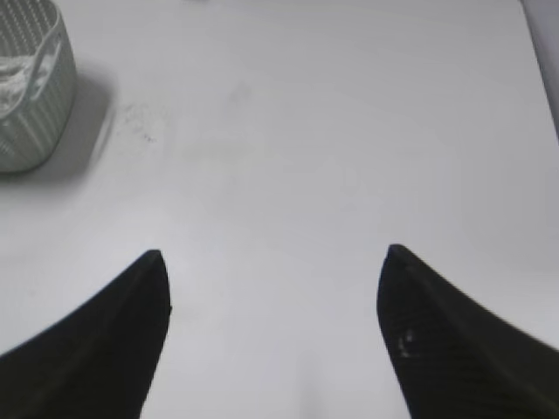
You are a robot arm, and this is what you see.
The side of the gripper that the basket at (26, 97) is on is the left.
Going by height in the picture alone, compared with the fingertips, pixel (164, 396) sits lower.
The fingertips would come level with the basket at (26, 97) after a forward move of 8.8 inches.
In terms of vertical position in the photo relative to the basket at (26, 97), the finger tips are further down.
